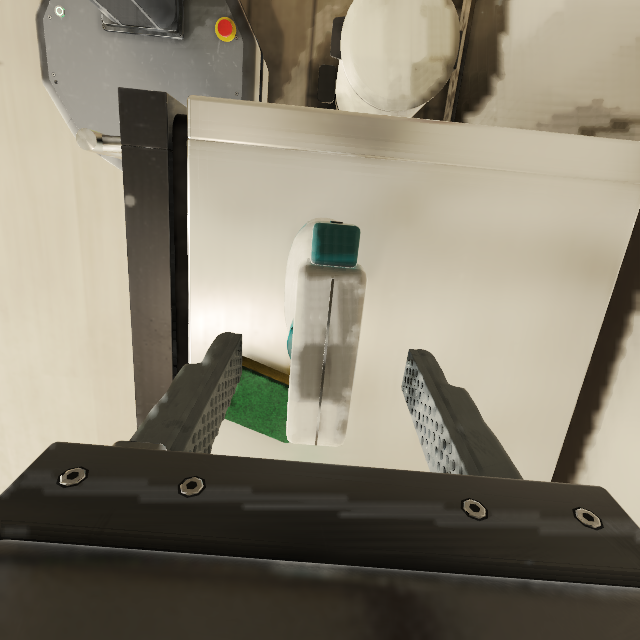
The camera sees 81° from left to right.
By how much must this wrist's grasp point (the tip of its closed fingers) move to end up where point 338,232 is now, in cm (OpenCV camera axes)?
(0.4, -4.6, -4.0)

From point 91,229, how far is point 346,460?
3.948ft

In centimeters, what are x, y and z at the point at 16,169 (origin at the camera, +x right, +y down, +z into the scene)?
(-96.0, -47.6, 118.6)

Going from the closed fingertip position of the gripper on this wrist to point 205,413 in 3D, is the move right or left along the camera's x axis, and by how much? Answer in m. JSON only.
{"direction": "left", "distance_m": 0.035}

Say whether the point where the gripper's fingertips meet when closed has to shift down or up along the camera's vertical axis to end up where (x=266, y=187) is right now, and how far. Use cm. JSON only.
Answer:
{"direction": "up", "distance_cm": 14.9}

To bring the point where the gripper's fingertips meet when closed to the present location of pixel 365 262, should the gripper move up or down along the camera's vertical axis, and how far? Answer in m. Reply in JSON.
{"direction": "up", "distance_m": 0.078}

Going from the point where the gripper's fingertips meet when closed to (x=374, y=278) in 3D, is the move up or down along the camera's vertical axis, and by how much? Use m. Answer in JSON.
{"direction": "up", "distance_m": 0.062}

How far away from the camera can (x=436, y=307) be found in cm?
40.6

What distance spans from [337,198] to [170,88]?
76.9 cm

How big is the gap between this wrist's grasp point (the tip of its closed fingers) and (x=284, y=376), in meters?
0.26

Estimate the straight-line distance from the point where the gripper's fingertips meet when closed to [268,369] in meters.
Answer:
0.26

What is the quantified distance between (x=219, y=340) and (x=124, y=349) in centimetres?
139.0

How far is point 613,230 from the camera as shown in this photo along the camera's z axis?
0.38 metres

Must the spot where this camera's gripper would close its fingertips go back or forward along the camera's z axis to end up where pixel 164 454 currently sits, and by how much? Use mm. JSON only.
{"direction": "back", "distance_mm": 90}

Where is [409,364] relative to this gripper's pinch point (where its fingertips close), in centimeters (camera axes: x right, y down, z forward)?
(3.6, 0.1, -0.7)

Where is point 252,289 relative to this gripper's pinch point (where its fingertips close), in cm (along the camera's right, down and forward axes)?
(-7.4, -5.0, 23.7)

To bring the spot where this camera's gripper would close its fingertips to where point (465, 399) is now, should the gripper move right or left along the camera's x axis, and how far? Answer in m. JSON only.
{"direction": "right", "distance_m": 0.047}

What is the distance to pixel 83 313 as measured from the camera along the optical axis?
132.3 centimetres

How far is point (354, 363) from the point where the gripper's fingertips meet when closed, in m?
0.03

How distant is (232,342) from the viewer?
14.9 cm
